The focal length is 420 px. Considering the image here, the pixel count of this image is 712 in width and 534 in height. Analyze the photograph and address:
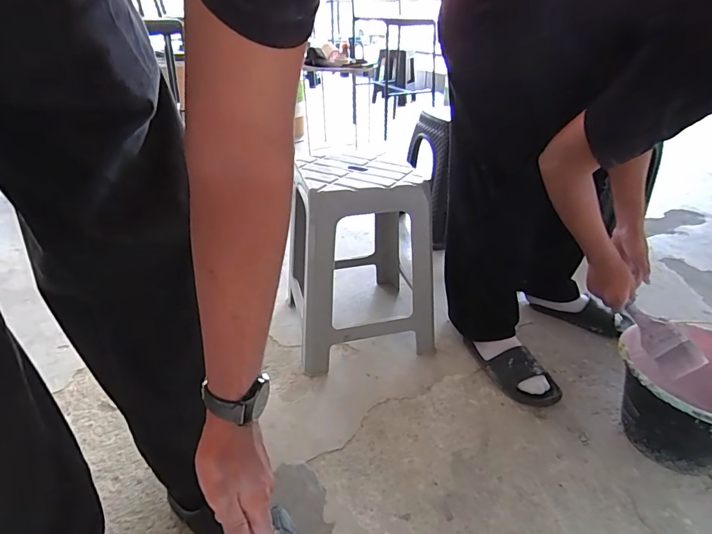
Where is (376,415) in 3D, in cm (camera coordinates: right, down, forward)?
(4.7, 33.6, 95.5)

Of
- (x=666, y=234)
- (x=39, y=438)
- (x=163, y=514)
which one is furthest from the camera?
(x=666, y=234)

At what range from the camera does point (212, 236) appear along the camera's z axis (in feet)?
1.117

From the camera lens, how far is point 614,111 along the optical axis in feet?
2.237

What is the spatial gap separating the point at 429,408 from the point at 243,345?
71.7 centimetres

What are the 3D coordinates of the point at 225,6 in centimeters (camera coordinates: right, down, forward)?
(-7.1, -14.2, 23.2)

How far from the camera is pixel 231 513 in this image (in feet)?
1.371

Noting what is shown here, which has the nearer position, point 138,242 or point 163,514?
point 138,242

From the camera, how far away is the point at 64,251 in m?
0.490

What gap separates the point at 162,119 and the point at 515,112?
664mm

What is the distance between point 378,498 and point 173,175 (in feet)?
2.181

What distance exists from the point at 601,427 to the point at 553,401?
0.354 ft

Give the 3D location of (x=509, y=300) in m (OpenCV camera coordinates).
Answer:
(0.371, 0.081, 1.019)

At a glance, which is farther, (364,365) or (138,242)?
(364,365)

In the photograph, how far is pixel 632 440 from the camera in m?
0.924

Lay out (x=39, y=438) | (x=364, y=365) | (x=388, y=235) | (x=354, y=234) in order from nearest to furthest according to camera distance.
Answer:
1. (x=39, y=438)
2. (x=364, y=365)
3. (x=388, y=235)
4. (x=354, y=234)

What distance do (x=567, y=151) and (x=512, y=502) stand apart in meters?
0.663

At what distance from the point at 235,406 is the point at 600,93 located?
2.413ft

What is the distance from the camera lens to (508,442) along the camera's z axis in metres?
0.920

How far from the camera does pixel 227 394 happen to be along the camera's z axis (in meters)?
0.399

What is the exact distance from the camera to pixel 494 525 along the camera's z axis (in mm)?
761

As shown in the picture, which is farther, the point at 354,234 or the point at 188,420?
the point at 354,234

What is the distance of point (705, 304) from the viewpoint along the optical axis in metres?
1.424
